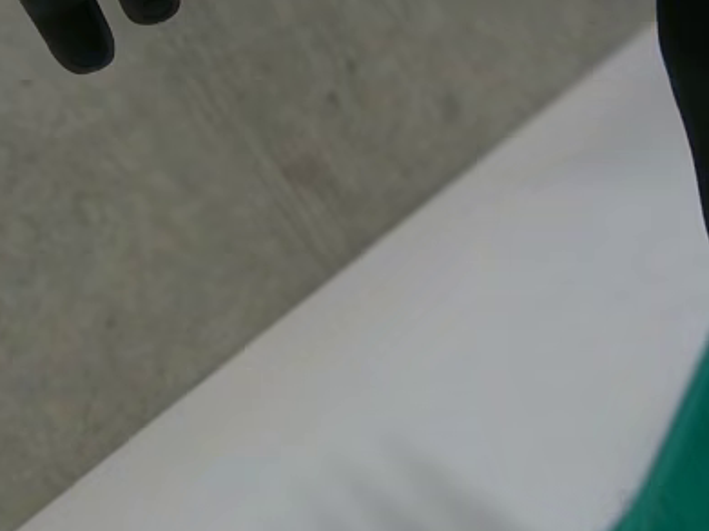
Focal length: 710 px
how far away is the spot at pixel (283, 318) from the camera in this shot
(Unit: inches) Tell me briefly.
I'd say 28.6 in.
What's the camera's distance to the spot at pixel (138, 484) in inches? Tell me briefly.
About 22.8 in from the camera.
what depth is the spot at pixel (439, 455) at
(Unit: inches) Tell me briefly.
The camera is 15.0 in from the spot at pixel (439, 455).
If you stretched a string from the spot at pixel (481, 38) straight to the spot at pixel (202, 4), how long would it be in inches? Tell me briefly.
I get 12.2 in.
